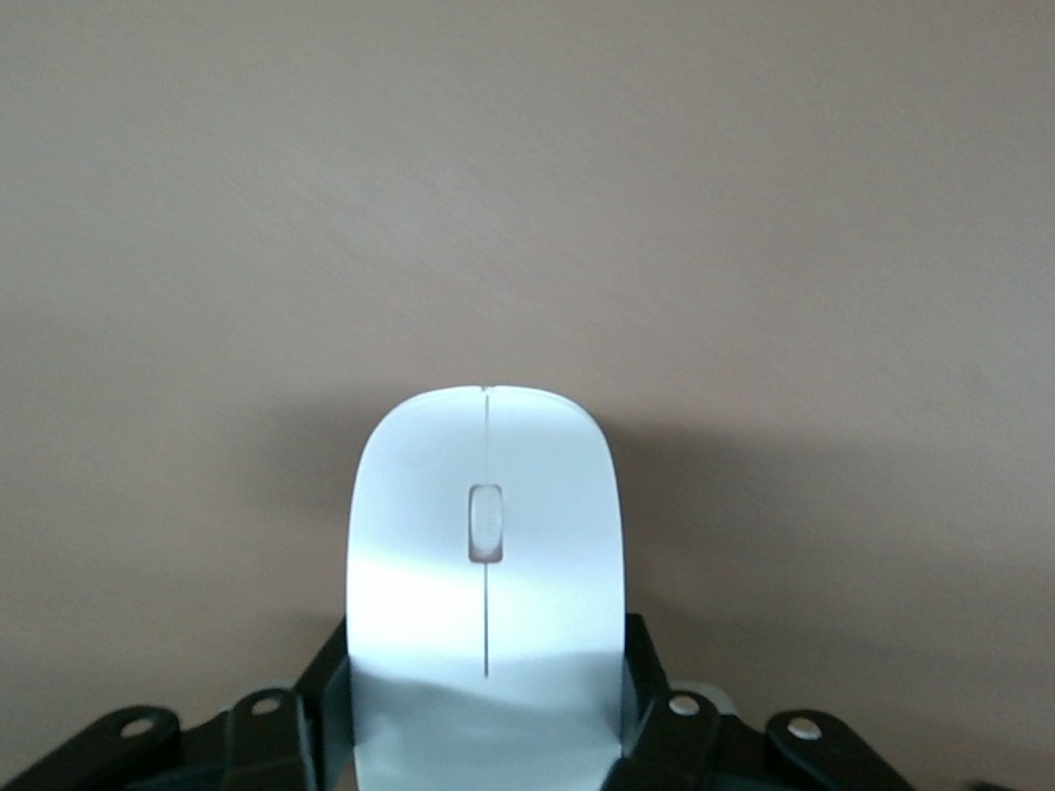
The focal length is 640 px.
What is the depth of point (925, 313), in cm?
18.1
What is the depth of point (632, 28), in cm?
17.3
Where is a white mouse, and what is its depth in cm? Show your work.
Location: (485, 536)
Edges: (348, 588), (622, 588)
Size in the image = 622 − 348 = 274 px
Real size ≈ 5.7 cm
Distance from the camera = focal length × real size / size in the image = 640 × 5.7 / 274 = 13.3 cm
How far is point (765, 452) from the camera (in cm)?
18.4
